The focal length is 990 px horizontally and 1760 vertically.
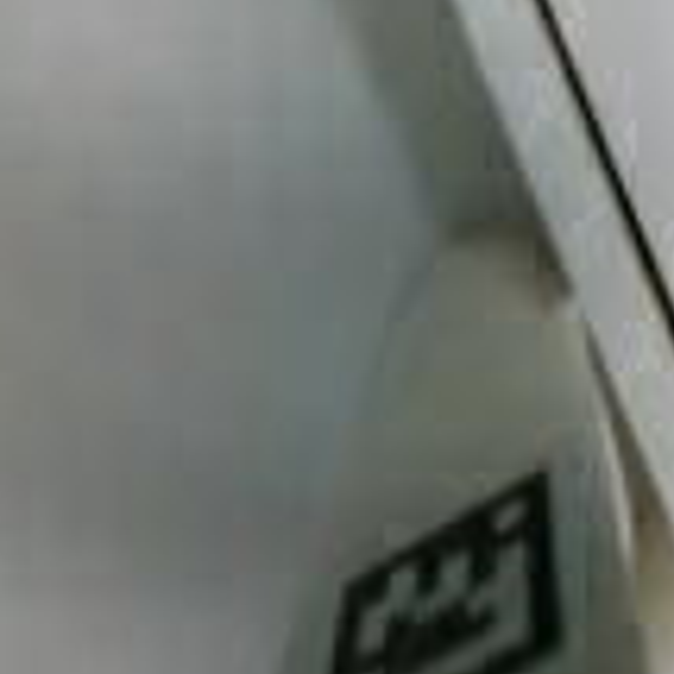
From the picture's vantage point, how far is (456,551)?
0.280ft

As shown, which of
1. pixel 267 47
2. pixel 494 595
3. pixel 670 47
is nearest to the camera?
pixel 494 595

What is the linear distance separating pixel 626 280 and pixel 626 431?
1.5 centimetres

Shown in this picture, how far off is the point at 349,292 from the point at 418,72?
2.0 centimetres

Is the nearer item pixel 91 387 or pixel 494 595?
pixel 494 595

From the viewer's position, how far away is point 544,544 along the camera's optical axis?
0.262 feet

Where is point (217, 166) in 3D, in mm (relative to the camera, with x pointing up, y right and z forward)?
(13, -16, 139)

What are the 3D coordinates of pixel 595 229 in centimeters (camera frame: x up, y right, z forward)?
(0.7, 2.8, 10.7)

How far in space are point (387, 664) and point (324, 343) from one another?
6.4cm

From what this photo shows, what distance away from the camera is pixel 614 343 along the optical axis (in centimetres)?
10.9

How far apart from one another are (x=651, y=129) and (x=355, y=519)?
0.040 m

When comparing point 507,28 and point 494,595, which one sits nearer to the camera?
point 494,595

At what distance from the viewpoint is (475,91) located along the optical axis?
0.434 ft

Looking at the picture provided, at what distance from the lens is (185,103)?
138mm

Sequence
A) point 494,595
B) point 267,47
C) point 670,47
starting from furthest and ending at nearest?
point 267,47 → point 670,47 → point 494,595

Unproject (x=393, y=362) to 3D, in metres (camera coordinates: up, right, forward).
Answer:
(-0.002, 0.007, 0.124)

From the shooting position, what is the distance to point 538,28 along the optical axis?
0.104m

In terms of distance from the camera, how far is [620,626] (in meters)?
0.069

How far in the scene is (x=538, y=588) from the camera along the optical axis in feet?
0.250

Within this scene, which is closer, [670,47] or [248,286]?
[670,47]

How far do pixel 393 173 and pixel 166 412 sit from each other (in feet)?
0.127

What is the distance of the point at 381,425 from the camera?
11.1 cm
